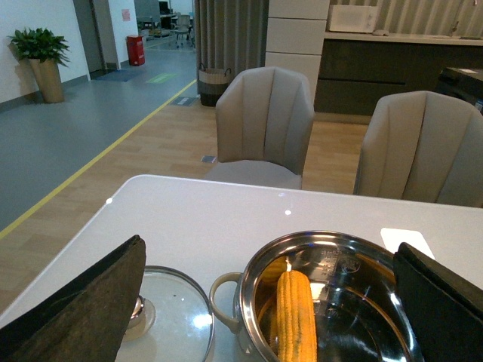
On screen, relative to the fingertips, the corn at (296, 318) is lower.
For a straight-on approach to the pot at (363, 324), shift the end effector 161 mm right and 305 mm down.
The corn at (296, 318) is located 284 mm from the end effector's fingertips.
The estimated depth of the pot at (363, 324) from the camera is 415 mm.
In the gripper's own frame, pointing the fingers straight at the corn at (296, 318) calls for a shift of 55 mm right and 237 mm down.
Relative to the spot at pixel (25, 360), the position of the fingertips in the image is higher.
